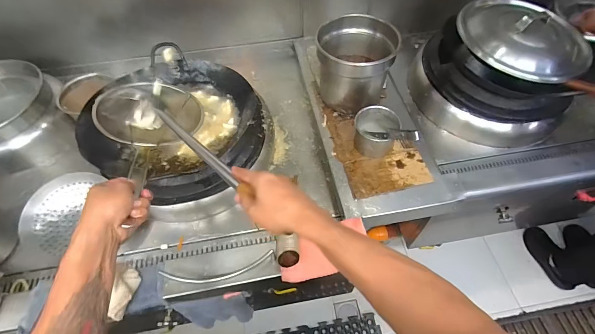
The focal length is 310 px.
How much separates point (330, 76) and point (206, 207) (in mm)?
540

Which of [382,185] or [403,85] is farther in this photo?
[403,85]

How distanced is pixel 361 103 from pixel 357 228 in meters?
0.396

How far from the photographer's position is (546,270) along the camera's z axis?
144.0 cm

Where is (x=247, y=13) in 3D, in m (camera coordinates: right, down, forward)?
(-0.204, -0.635, 1.279)

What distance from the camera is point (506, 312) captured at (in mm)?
1367

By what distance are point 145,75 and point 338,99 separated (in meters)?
0.591

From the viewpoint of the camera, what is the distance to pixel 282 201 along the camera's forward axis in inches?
15.42

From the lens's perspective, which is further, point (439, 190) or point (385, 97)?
point (385, 97)

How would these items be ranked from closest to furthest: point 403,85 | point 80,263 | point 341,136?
point 80,263 → point 341,136 → point 403,85

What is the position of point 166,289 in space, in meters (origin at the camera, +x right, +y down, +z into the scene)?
(-0.281, 0.262, 0.665)

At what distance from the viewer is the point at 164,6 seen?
1.137m

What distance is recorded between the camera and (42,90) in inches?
37.34

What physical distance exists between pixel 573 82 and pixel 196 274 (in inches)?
43.04

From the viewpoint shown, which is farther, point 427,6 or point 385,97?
point 427,6

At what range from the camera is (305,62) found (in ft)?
3.780

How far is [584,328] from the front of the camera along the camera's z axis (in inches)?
52.35

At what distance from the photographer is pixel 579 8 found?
123.7cm

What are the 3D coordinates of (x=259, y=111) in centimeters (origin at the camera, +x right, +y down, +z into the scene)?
(-11.4, -16.7, 93.0)

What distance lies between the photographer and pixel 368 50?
3.047 feet

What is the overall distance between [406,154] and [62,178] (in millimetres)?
931

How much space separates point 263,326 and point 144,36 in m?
1.252

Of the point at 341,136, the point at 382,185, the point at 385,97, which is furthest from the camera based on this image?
the point at 385,97
